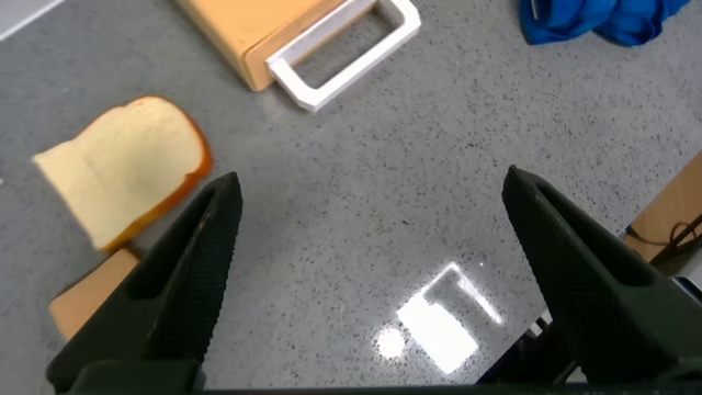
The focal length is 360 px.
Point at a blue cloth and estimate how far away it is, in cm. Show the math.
Position in the image: (627, 21)
Edge pixels: (521, 23), (663, 23)
Span in the image = 663 − 521 = 142 px
Physical span ≈ 14.3 cm
Distance = focal length × physical span / span in the image = 360 × 14.3 / 142 = 36.3 cm
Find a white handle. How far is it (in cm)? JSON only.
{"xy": [310, 98], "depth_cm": 31.7}
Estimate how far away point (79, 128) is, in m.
0.34
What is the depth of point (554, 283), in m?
0.09
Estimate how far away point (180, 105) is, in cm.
35.1
